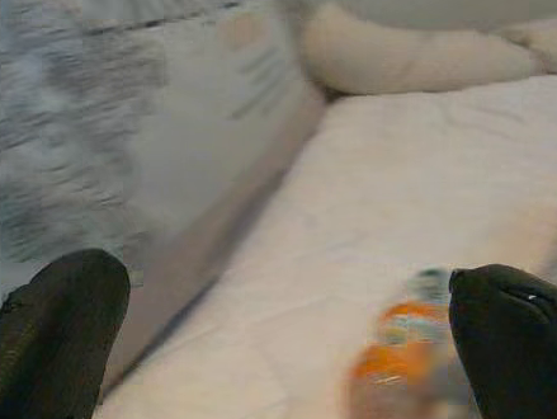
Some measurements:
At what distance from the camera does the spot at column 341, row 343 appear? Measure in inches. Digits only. 17.5
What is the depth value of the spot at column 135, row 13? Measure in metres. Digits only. 0.579
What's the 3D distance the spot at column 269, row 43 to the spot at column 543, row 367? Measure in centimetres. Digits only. 89.3
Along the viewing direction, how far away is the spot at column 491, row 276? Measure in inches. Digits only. 3.6
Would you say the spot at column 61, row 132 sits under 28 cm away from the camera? no
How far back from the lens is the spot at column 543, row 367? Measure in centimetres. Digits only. 7.3
